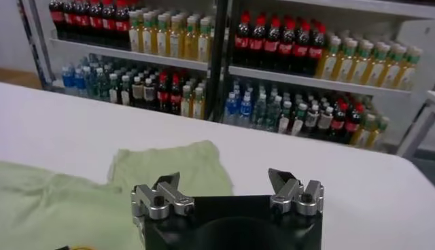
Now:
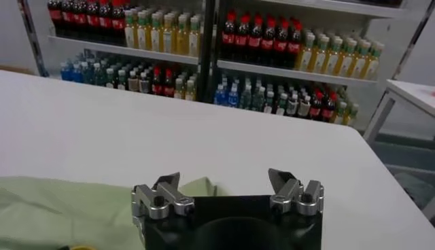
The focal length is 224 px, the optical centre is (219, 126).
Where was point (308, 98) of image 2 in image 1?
[331, 109]
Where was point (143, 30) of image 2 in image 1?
[149, 32]
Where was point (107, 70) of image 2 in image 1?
[110, 76]
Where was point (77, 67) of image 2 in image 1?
[79, 72]
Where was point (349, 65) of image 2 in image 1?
[380, 73]
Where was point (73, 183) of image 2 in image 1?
out of view
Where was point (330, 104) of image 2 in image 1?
[356, 116]
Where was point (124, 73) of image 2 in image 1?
[128, 79]
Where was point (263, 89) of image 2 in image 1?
[279, 98]
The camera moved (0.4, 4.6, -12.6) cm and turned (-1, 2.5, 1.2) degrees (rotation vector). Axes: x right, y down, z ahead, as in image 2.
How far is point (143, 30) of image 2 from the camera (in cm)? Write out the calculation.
Same point in image 1: (149, 32)
Lens distortion: small
With the camera's turn undone = (149, 32) rotated by (1, -2.5, -1.2) degrees = (135, 28)
Parallax in x = 135 - 143 = -8 px, too small to triangulate
Depth by eye: about 123.5 cm
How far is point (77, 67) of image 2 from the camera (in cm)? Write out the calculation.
Same point in image 1: (79, 72)
Lens distortion: small
With the camera's turn undone = (79, 72) rotated by (1, -2.5, -1.2) degrees = (63, 69)
Parallax in x = 63 - 77 = -14 px
Pixels from centre = 63 - 219 = -156 px
Depth = (focal length * move right - pixels from centre * move ahead) / parallax = (224 * 0.4 - (-156) * (-12.6)) / (-14) = (89.6 - 1965.6) / (-14) = -1876 / (-14) = 134.0 cm
